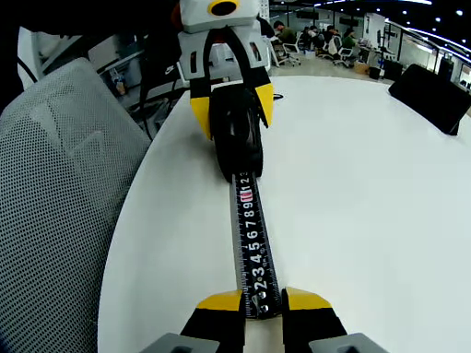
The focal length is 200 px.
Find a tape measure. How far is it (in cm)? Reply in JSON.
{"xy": [262, 294], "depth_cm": 11.3}
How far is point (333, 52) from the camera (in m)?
3.384
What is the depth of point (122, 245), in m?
0.156
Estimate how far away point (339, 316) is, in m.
0.109
